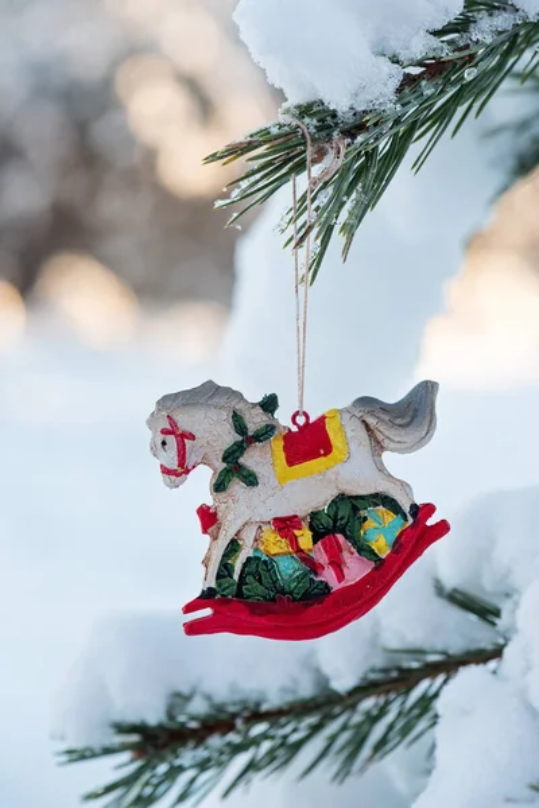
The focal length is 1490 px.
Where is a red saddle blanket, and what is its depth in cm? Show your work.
Position in the image: (310, 447)
Edge pixels: (275, 469), (342, 428)
Span in pixels = √((342 - 275)² + (469 - 428)²) = 79 px
Actual span ≈ 2.1 cm
Distance = focal length · actual span / span in pixels = 1490 · 2.1 / 79 = 39.6 cm
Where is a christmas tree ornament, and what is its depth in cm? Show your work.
Position in the image: (298, 493)
Edge pixels: (298, 121), (302, 638)
Span in pixels = √((302 - 298)² + (638 - 121)²) = 517 px
Actual span ≈ 13.8 cm
Distance = focal length · actual span / span in pixels = 1490 · 13.8 / 517 = 39.8 cm
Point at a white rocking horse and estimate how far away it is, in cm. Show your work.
Position in the image: (263, 457)
Edge pixels: (161, 467), (430, 438)
Span in pixels = √((430 - 161)² + (467 - 438)²) = 271 px
Actual span ≈ 7.2 cm
Distance = focal length · actual span / span in pixels = 1490 · 7.2 / 271 = 39.6 cm
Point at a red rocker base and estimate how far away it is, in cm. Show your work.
Position in the image: (318, 608)
Edge pixels: (189, 634), (448, 529)
Span in pixels = √((448 - 189)² + (634 - 529)²) = 279 px
Actual span ≈ 7.4 cm
Distance = focal length · actual span / span in pixels = 1490 · 7.4 / 279 = 39.5 cm
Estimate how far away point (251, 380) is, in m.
0.57
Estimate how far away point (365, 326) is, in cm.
56.0
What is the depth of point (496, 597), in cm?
43.6
